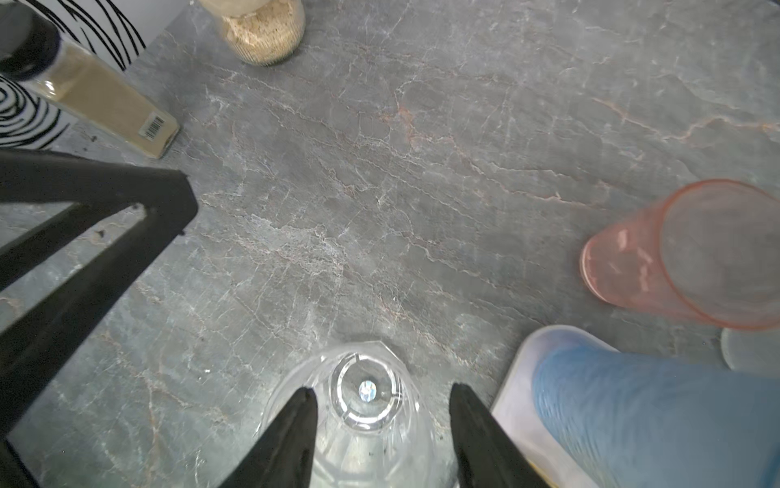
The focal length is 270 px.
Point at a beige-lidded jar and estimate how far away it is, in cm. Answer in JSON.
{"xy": [261, 26], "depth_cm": 23.2}
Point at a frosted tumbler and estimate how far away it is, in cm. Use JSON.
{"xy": [667, 277], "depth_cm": 14.1}
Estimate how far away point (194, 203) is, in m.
0.100
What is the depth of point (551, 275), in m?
0.219
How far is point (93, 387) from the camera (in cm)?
22.9
